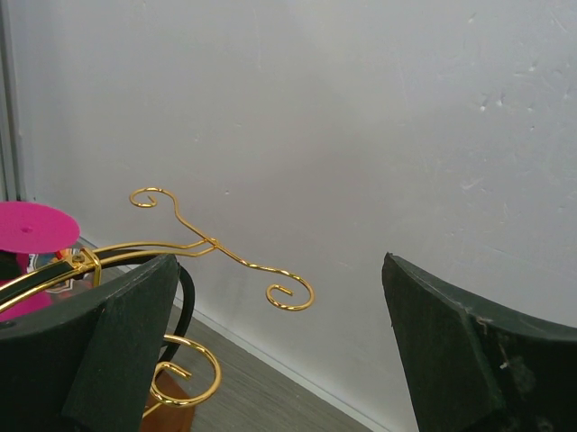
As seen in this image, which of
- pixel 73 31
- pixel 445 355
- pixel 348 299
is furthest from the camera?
pixel 73 31

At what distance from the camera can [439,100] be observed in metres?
0.365

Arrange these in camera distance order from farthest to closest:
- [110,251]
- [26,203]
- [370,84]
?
1. [370,84]
2. [26,203]
3. [110,251]

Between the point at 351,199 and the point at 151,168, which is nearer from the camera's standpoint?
the point at 351,199

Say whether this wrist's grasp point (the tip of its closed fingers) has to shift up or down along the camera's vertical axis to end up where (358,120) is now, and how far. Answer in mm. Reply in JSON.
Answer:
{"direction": "up", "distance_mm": 133}

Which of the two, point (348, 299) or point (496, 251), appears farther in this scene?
point (348, 299)

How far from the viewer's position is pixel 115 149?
59.0 centimetres

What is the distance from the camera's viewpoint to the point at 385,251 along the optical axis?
1.464 feet

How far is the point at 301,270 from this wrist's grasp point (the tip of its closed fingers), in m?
0.367

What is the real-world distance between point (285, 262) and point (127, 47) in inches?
15.32

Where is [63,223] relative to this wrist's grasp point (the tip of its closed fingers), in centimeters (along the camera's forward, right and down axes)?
(16.4, -19.5, -1.5)

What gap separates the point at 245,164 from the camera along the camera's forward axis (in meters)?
0.492

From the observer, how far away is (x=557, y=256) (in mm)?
365

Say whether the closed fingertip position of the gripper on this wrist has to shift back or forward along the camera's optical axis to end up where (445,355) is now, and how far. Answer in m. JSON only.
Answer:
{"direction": "back", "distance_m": 0.058}

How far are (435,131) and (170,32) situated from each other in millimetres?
365

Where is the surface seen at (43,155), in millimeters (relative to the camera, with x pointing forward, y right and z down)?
(678, -465, -126)

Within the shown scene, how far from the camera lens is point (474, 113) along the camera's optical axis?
35.5 centimetres

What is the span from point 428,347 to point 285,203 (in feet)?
1.281

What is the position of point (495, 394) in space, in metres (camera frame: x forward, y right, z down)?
(0.070, 0.042, 0.035)

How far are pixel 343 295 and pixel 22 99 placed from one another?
2.217ft

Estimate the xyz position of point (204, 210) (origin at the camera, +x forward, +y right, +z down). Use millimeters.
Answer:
(552, -124, -15)

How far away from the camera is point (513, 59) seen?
328 mm

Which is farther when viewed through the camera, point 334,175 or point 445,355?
point 334,175

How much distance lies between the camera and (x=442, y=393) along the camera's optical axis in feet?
0.306

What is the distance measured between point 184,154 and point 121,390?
1.538 ft

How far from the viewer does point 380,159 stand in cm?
41.1

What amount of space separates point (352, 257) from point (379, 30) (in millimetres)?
270
